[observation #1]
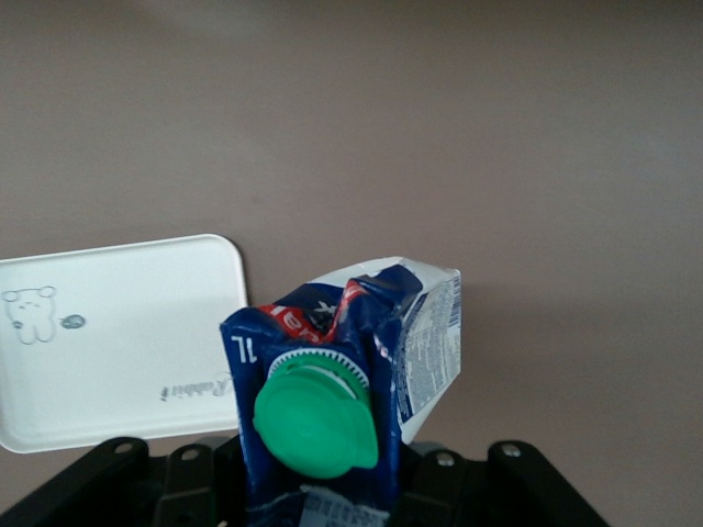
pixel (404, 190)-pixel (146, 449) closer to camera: pixel (146, 449)
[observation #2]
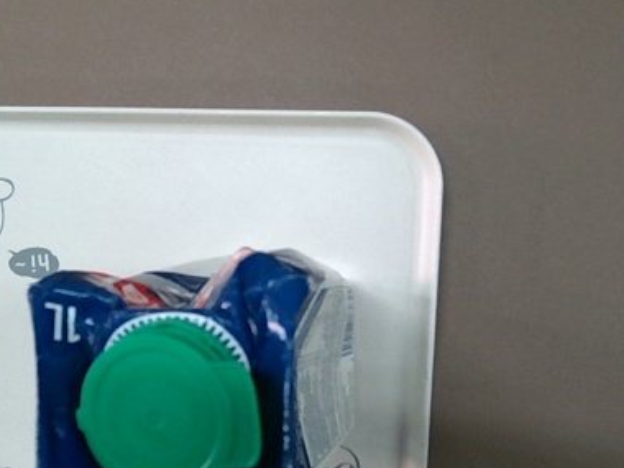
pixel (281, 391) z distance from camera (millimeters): 116
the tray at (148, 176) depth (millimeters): 319
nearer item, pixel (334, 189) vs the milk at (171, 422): milk at (171, 422)
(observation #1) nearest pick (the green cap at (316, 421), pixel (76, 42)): green cap at (316, 421)
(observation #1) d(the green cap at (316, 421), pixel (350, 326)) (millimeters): 26
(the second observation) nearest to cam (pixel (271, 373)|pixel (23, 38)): pixel (271, 373)
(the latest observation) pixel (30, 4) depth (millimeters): 334
